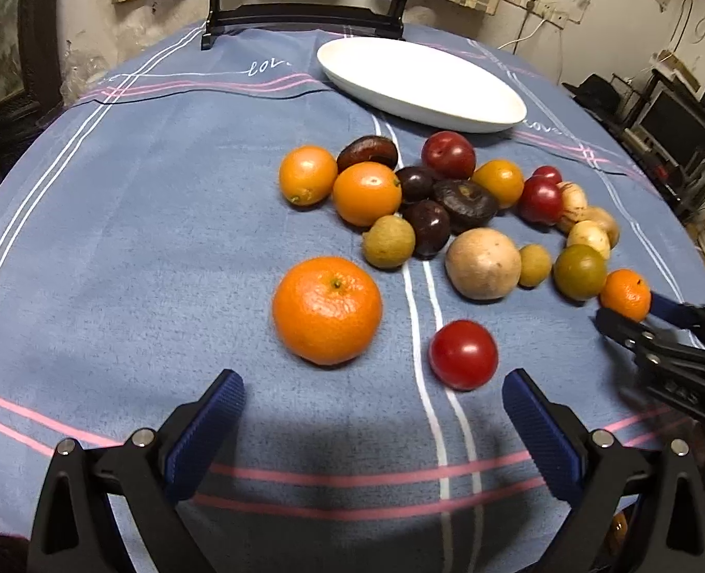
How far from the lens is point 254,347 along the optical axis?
0.453 ft

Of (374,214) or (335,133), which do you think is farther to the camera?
(335,133)

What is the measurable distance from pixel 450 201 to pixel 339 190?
6.9 cm

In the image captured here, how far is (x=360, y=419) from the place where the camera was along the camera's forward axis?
122 mm

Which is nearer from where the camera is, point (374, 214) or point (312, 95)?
point (374, 214)

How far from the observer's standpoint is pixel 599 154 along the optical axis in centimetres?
33.6

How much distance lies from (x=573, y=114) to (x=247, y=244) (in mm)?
608

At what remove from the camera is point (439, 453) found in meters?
0.110

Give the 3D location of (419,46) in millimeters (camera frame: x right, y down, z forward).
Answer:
(94, -356, 366)

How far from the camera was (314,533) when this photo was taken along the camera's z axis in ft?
0.289

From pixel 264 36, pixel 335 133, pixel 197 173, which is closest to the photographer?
pixel 197 173

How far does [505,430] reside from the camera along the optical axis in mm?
119

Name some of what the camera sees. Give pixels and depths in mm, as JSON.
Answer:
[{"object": "red cherry tomato", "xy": [462, 354], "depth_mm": 125}, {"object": "larger mandarin", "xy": [327, 309], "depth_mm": 117}]

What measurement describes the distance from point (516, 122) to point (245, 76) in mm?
304

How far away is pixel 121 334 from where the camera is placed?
5.04 inches

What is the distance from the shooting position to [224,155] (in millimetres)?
210

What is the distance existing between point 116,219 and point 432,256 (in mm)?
208

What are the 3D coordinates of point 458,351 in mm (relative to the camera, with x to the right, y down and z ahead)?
(44, 27, 126)
